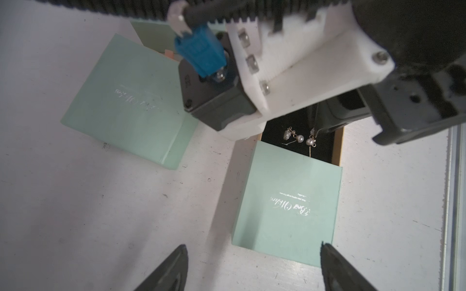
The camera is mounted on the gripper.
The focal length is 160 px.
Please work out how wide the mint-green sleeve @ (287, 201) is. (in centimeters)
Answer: Somewhere near 9.4 centimeters.
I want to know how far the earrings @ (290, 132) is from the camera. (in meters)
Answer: Maybe 0.190 meters.
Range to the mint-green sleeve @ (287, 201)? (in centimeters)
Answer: It's about 15.3 centimeters away.
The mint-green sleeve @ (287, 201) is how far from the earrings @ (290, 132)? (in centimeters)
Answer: About 7.6 centimeters.
